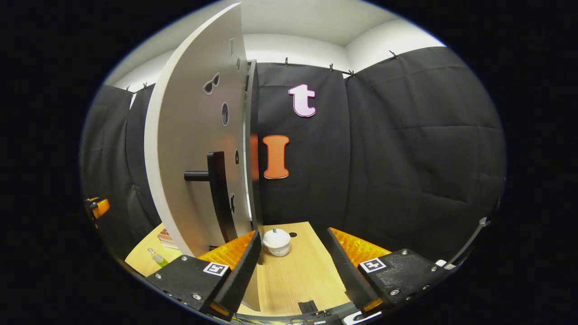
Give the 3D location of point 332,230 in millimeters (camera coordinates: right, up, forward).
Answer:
(47, -81, 140)

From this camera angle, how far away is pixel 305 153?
1036mm

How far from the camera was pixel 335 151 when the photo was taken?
1068 millimetres

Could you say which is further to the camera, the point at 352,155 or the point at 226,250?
the point at 352,155

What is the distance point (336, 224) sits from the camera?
1.17 m

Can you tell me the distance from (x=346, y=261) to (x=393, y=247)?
3.364 ft

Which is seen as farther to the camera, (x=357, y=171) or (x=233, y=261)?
(x=357, y=171)

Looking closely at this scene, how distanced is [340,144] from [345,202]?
1.861ft

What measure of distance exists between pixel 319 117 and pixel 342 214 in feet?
3.12

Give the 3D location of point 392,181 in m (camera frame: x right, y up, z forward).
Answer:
(0.650, -0.114, 0.748)

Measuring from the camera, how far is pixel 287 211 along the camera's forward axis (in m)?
1.08

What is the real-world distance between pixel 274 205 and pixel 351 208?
0.65 meters

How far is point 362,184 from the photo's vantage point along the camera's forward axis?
1012 mm

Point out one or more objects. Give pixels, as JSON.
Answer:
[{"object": "matt black handle", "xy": [219, 194]}]

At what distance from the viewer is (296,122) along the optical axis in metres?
0.99

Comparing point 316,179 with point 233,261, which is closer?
point 233,261

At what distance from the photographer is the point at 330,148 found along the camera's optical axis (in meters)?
1.06

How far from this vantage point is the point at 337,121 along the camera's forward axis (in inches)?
40.81
